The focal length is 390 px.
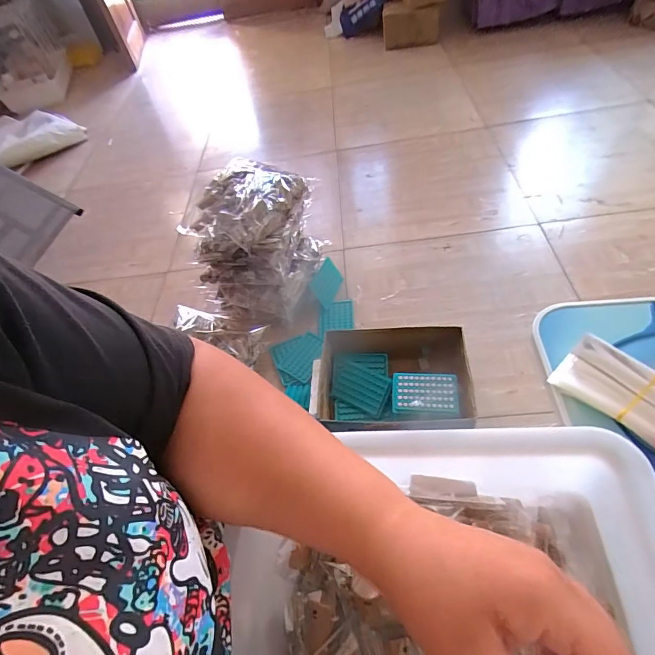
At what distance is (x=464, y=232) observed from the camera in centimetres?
128.2

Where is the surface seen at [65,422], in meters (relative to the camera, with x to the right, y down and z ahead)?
(-0.128, 0.046, 0.192)

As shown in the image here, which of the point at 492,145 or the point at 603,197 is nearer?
the point at 603,197

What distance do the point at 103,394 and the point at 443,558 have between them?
0.194 metres

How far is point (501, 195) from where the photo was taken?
1372mm

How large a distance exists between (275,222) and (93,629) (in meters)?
0.827

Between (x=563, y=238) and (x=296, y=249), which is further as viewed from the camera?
(x=563, y=238)

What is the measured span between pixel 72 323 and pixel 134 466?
0.085 meters

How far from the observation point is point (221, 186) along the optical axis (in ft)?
3.152

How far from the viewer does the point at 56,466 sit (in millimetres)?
173

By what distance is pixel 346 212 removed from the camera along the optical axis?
1.435m

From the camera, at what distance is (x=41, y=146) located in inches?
71.70

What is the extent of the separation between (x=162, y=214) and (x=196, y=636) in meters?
1.530

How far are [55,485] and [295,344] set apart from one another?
906 mm

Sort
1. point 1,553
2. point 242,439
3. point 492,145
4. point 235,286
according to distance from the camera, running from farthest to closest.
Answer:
point 492,145
point 235,286
point 242,439
point 1,553

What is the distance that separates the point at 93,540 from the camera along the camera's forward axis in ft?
0.571

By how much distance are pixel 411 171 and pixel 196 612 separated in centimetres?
155.4

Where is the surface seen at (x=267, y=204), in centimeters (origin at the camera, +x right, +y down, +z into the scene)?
(-13.7, -28.1, 89.2)

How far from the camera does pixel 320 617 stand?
31.4cm

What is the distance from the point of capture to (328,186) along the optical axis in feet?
4.998

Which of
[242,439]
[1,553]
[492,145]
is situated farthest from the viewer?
[492,145]

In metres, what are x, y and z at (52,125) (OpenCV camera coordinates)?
(-1.258, -0.926, 1.794)

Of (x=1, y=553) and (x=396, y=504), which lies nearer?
(x=1, y=553)
